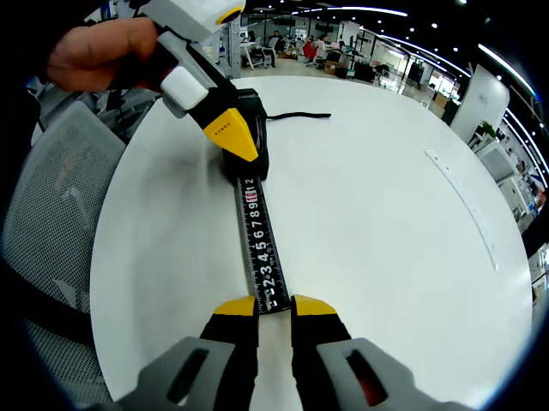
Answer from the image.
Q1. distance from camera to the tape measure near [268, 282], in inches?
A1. ~5 in

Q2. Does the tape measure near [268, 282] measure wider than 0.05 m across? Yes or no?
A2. No

